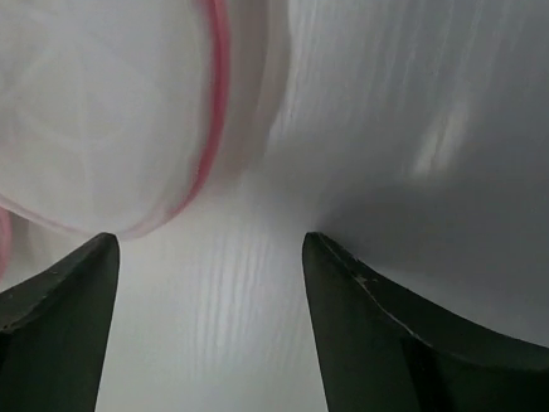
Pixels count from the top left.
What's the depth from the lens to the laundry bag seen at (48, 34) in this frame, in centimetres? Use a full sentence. The laundry bag seen at (48, 34) sits 16.4 centimetres from the camera.
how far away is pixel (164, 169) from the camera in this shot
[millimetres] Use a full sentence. From the viewpoint of this photo, pixel (164, 169) is 164 millimetres away.
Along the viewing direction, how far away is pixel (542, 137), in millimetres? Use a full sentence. Looking through the camera, pixel (542, 137) is about 104 millimetres away.
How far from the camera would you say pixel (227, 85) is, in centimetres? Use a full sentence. Looking through the camera, pixel (227, 85) is about 14.1 centimetres away.
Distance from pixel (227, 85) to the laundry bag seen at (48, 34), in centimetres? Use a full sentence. The Euclidean distance from the laundry bag seen at (48, 34) to pixel (227, 85) measures 7.5 centimetres.
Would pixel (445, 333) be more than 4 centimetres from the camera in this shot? Yes.
